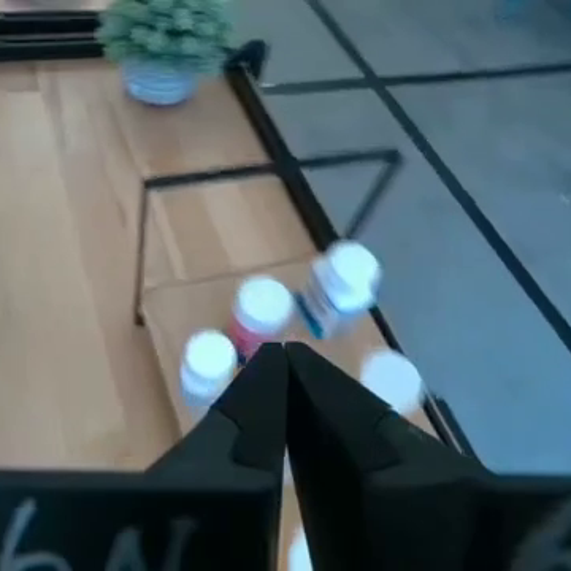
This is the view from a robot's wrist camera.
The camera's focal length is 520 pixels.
Operator: Tell me the distance from the viewpoint to the small white-capped bottle seen at [340, 291]. (Unit: mm) Leave out the unit.
Robot: 379
Operator: I'm about to grab the small white-capped bottle seen at [340, 291]. How wide is it? (Unit: mm) Leave out the unit.
Robot: 55
Operator: Where along the depth axis is the white cap seen at [389, 375], counting from the camera? (Unit: mm) Leave out the unit.
Robot: 431
